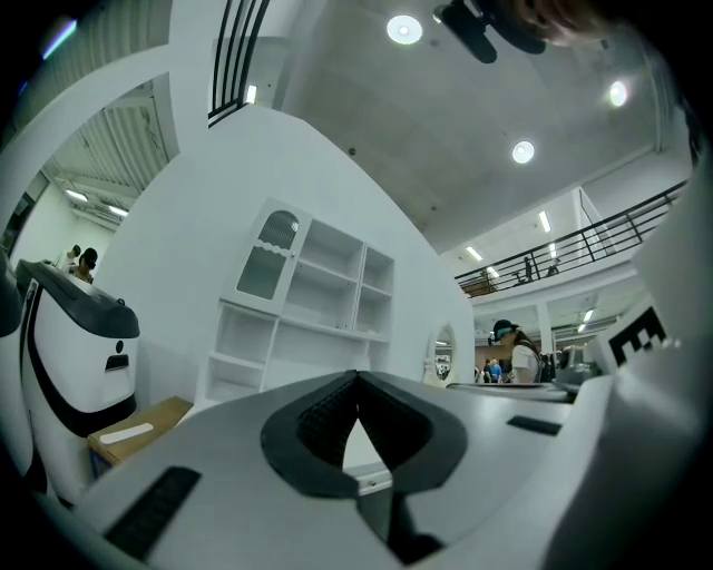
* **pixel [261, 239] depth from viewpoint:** 0.811 meters.
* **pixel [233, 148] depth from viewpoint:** 1.133 meters.
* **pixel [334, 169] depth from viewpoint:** 1.674 meters.
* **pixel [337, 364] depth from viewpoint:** 1.077 meters.
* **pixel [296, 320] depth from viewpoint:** 0.815 meters.
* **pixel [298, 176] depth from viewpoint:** 1.385 meters.
